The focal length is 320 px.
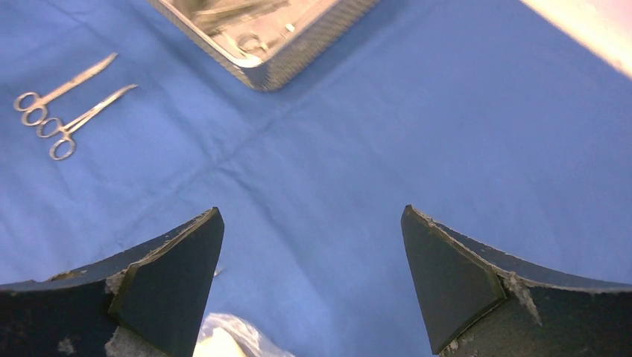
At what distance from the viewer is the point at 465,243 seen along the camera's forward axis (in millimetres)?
98

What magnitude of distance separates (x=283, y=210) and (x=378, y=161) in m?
0.110

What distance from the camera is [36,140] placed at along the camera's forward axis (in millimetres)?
379

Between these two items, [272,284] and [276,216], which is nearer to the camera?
[272,284]

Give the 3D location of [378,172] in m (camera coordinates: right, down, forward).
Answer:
(0.066, -0.008, 0.333)

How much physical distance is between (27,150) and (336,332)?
40.6 cm

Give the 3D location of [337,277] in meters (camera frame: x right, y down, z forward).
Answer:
(0.022, 0.092, 0.303)

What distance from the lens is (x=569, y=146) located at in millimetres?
327

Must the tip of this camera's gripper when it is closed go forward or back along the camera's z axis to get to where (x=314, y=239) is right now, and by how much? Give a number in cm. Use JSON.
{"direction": "forward", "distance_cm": 16.6}

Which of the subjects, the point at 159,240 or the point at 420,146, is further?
the point at 420,146

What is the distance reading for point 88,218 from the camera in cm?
34.0

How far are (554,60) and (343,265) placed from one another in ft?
1.087

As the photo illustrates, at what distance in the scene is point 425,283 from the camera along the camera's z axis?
0.118 metres

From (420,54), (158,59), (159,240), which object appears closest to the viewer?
(159,240)

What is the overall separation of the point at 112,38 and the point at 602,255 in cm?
60.2

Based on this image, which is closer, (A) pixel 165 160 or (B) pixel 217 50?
(B) pixel 217 50

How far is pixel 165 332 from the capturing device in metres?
0.092

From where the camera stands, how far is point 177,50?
404mm

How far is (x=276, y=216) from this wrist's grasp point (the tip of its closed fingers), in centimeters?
18.1

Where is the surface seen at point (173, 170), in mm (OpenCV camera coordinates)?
(-154, -10, 350)

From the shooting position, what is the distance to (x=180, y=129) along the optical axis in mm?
366

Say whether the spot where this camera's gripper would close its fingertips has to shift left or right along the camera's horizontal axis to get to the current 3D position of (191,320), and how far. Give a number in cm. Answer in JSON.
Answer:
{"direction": "left", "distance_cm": 4.1}

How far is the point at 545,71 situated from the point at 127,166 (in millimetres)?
480

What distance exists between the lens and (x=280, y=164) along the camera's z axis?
0.344 meters

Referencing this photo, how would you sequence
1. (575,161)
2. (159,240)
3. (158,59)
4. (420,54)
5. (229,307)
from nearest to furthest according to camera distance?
(159,240)
(229,307)
(575,161)
(420,54)
(158,59)

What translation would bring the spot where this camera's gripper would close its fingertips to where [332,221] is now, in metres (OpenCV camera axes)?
(0.019, 0.025, 0.171)

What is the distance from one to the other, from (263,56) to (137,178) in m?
0.191
